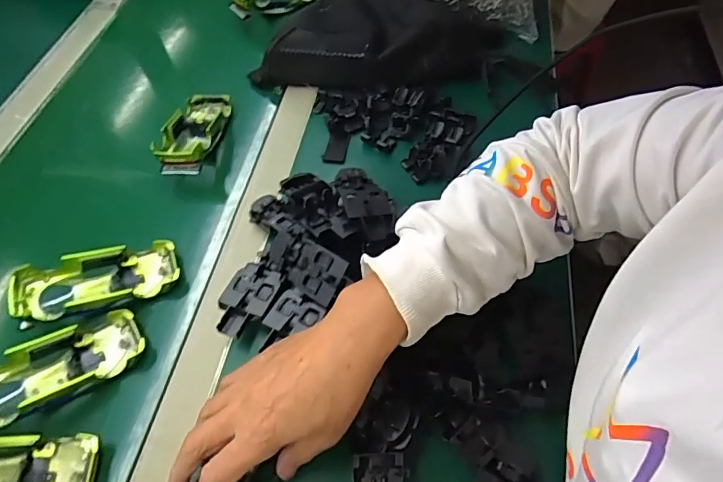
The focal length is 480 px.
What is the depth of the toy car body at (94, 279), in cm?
44.6
